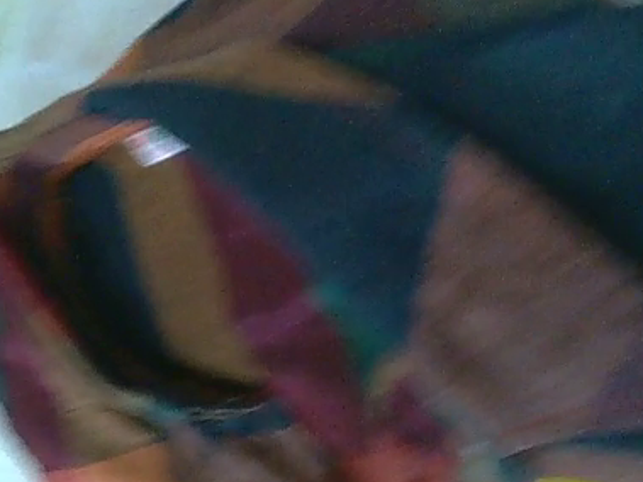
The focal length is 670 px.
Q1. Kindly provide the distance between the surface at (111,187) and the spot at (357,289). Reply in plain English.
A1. Close to 130 millimetres.

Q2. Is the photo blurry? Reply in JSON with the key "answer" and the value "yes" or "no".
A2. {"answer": "yes"}

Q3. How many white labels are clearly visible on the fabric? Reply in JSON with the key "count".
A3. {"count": 1}

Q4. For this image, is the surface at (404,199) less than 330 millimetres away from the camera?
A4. yes

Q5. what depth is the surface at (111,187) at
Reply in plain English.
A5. Roughly 254 millimetres from the viewpoint.

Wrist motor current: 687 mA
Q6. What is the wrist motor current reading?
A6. The wrist motor current is 687 mA.

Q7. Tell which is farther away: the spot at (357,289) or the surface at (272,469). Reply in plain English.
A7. The surface at (272,469) is the farther one.

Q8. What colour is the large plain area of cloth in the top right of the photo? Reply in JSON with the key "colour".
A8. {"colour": "dark blue"}

